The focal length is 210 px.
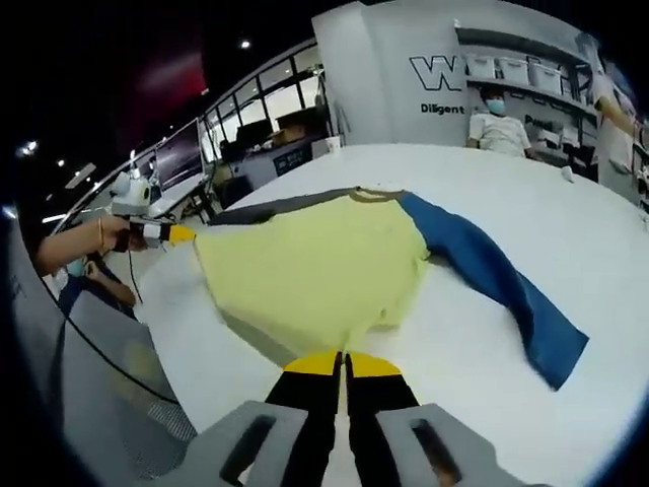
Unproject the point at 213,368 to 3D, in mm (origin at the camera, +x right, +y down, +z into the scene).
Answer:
(-96, 91, 132)

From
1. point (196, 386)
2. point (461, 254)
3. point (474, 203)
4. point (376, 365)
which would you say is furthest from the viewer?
point (474, 203)

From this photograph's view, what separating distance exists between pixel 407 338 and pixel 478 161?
40.2 cm

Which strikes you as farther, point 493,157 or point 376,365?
point 493,157

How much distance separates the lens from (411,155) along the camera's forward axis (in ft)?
1.241

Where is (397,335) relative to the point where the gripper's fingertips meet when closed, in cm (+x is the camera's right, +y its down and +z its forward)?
(3.2, 0.1, 0.9)

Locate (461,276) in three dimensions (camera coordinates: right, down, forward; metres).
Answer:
(0.110, 0.020, 0.162)

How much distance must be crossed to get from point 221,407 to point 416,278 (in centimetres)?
18.3

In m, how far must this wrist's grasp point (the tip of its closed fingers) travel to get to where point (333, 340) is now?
0.019

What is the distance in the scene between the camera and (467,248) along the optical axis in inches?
6.94

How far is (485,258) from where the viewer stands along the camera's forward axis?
0.535 ft

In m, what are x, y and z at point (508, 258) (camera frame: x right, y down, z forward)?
(0.174, 0.005, 0.162)

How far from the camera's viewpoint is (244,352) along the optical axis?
14.2cm

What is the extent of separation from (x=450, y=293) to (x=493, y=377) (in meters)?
0.077

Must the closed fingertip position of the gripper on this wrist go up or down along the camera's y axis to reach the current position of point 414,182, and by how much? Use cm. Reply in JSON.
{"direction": "up", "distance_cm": 16.2}

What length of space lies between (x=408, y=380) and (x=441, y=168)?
339mm

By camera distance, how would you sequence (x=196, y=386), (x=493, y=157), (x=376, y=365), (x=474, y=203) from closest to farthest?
(x=376, y=365) → (x=196, y=386) → (x=474, y=203) → (x=493, y=157)

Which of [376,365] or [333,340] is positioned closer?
[376,365]

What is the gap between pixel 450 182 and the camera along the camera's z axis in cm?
28.2

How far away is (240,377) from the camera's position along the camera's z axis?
4.98 inches

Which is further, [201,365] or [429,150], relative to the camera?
[429,150]

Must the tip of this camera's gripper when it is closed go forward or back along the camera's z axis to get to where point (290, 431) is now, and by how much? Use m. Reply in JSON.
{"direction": "back", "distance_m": 0.081}

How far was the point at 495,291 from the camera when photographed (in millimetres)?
141

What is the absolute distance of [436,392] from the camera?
101 millimetres

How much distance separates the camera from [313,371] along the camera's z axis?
88mm

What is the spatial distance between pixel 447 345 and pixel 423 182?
0.244m

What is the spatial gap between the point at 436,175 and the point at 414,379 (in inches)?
11.99
